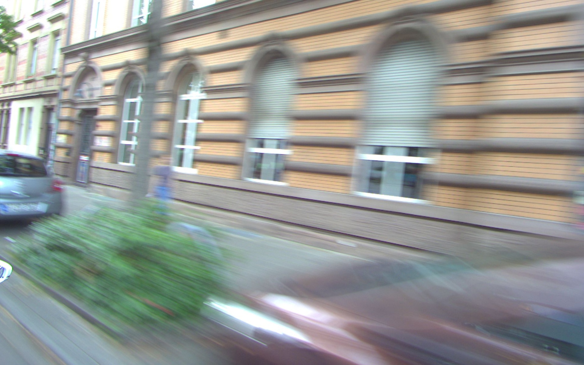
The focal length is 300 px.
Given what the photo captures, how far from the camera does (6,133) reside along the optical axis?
17.6m

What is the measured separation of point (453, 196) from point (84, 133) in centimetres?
1485

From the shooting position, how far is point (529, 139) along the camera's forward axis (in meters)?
4.56

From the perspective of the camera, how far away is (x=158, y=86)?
4.00 meters

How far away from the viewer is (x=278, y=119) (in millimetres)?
7726

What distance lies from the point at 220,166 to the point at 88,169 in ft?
27.4

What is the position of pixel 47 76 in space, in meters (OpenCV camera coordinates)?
(-11.92, -5.32, 14.53)

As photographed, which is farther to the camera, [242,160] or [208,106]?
[208,106]

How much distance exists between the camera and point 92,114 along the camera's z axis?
13.1m

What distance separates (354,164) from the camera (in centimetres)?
638

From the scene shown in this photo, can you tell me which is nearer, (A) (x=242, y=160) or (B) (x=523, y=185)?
(B) (x=523, y=185)

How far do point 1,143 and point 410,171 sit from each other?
882 inches

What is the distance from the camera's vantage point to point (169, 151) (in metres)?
9.76

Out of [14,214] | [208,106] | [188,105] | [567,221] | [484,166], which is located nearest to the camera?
[567,221]

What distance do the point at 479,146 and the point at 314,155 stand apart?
10.4ft

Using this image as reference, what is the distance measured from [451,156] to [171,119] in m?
8.18

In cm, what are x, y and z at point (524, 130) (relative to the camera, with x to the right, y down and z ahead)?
(356, -90, 461)

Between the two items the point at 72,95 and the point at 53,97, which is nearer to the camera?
the point at 72,95

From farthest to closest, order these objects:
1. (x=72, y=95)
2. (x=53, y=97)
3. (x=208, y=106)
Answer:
1. (x=53, y=97)
2. (x=72, y=95)
3. (x=208, y=106)

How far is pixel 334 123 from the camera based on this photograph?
21.5 feet

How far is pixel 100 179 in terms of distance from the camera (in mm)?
11475

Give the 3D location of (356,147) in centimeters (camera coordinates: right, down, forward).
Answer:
(131, -86, 623)

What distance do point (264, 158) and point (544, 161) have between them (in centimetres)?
670
